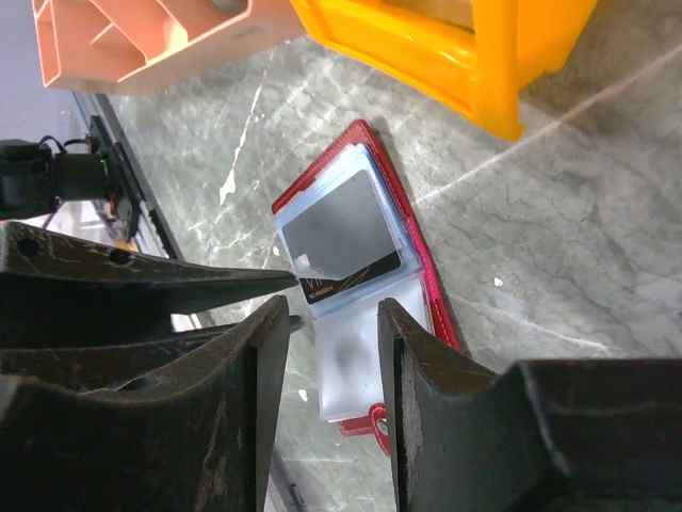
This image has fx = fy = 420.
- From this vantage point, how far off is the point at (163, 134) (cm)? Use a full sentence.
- The camera is separated from the point at (163, 134) by 43.7 centimeters.
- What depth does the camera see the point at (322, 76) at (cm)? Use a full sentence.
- The range from the camera to the point at (322, 76) is 24.7 centimeters.
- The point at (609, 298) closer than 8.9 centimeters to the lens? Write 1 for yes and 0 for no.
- 0
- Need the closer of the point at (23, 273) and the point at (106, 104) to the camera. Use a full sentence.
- The nearer to the camera, of the point at (23, 273) and the point at (106, 104), is the point at (23, 273).
